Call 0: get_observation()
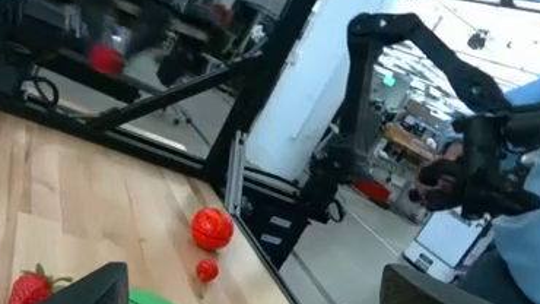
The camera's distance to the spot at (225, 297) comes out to fifty centimetres.
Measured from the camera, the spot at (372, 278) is three hundred twenty-five centimetres away.
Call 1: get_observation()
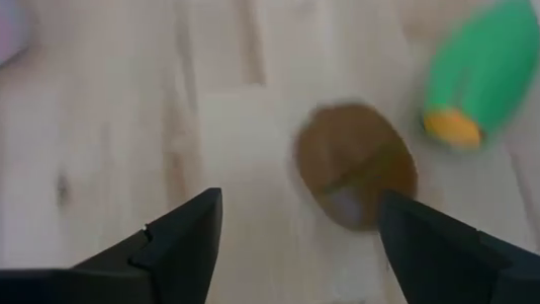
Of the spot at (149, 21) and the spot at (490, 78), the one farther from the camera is the spot at (149, 21).
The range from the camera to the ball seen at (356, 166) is sixteen centimetres.
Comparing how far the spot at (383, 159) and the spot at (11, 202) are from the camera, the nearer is the spot at (383, 159).
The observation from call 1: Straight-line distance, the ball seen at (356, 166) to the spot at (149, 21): seventeen centimetres.
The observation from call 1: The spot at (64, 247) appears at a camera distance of twenty centimetres.
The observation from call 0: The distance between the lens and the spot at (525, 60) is four hundred twenty-three centimetres.
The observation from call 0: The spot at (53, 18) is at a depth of sixty-five centimetres.
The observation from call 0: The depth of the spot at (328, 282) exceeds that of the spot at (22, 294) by two hundred fifty-nine centimetres.
